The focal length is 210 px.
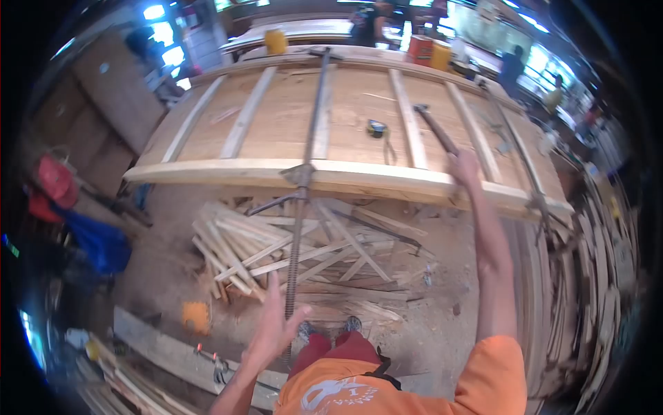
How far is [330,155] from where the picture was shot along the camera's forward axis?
0.606 metres

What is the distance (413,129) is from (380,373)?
72.3 cm

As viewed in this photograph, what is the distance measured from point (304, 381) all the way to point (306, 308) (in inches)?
10.29

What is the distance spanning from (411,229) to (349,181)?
115.1 cm

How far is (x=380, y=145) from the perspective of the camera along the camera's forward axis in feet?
2.059

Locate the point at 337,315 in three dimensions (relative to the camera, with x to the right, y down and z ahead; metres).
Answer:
(0.040, 0.666, 1.395)

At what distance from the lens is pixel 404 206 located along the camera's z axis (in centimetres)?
178.6

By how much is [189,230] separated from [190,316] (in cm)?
79.1

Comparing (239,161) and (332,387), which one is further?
(239,161)

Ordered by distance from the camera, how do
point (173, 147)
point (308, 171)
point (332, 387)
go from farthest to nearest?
1. point (173, 147)
2. point (308, 171)
3. point (332, 387)

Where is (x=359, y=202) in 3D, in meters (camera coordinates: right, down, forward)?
(0.223, -0.152, 1.720)

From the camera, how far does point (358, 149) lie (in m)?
0.623

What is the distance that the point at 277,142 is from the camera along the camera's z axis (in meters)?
0.626

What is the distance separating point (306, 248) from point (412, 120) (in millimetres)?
1144

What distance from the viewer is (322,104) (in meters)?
0.633

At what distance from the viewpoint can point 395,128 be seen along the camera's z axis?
64.6 centimetres

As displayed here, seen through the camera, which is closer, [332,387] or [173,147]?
[332,387]

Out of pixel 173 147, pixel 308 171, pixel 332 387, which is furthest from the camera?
pixel 173 147

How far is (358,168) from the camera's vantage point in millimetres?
537

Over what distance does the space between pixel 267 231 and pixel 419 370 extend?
1.569 m

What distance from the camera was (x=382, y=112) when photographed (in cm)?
69.7

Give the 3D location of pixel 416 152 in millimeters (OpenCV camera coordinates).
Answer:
(250, -200, 569)
